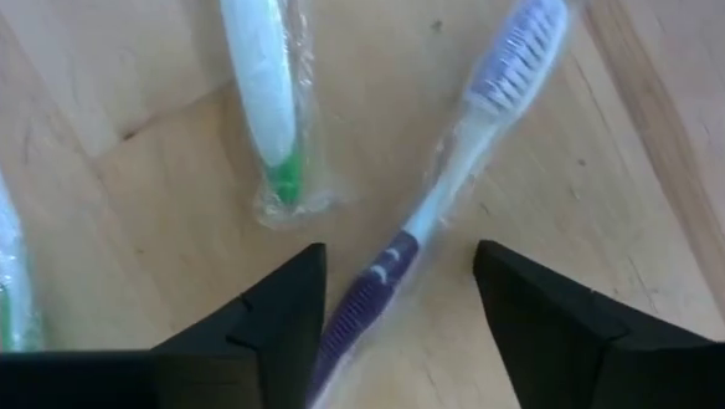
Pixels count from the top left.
Question: depth of the purple-handled toothbrush at (450, 199)
Answer in centimetres.
Answer: around 9.3 cm

Question: Length of the straight line joining the purple-handled toothbrush at (450, 199) and the surface at (585, 66) in centimetres?
Answer: around 4.2 cm

Question: please estimate depth for the surface at (452, 358)
Answer in centimetres.
Answer: around 10.1 cm

Question: How far back from the lens is the surface at (303, 46) in centimetres?
Answer: around 8.8 cm

Question: Work out how far the surface at (646, 276) is from the camera's viewpoint. Answer in centimetres.
Answer: around 9.8 cm

Question: I want to know how far the surface at (585, 66) is from the camera. Answer in centimetres.
Answer: around 8.8 cm

Question: From this vantage point, how far off is the surface at (451, 124) in centimetres?
Answer: around 9.1 cm

Question: From where this photo was taken, how far away is the surface at (227, 92) in centimetres?
Answer: around 8.9 cm

